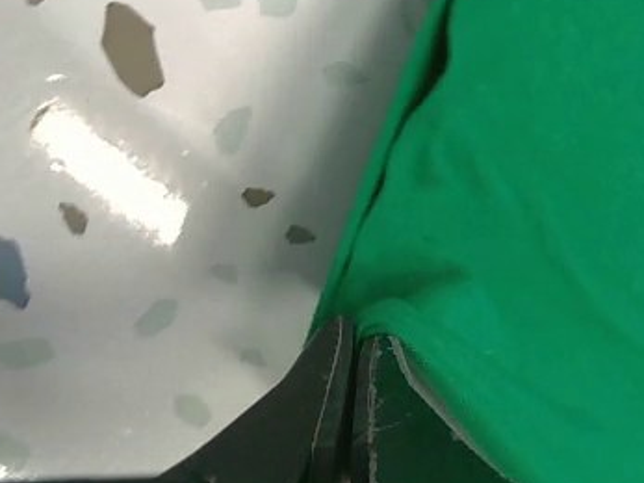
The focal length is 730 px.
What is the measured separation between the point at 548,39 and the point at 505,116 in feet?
0.105

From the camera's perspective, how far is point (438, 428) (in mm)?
89

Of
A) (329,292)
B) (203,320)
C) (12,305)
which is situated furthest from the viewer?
(329,292)

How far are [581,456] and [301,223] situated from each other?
0.157 m

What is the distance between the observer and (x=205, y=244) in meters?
0.182

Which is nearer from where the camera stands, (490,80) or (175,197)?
(175,197)

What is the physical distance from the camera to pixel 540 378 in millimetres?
257

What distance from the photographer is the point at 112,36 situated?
0.165 m

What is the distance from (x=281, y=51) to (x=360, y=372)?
0.103 m

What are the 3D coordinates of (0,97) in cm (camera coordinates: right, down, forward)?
(-6.6, -3.0, 15.5)

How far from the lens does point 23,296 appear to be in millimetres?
162

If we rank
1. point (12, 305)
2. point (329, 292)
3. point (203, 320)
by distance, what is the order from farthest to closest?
point (329, 292) → point (203, 320) → point (12, 305)

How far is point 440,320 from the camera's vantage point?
0.751 ft

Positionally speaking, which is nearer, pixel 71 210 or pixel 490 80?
pixel 71 210

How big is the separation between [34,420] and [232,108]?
0.276 feet

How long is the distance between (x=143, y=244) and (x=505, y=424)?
0.467 feet

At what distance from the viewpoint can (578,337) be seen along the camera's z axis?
261 mm

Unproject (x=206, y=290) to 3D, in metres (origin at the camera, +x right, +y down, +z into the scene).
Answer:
(-0.028, 0.012, 0.184)

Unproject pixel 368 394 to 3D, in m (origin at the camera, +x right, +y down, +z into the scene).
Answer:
(0.007, 0.021, 0.101)

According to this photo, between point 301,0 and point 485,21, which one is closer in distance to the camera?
point 301,0

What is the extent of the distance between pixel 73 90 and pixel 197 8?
35mm

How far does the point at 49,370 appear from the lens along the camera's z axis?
0.167 meters

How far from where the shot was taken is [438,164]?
0.216 m
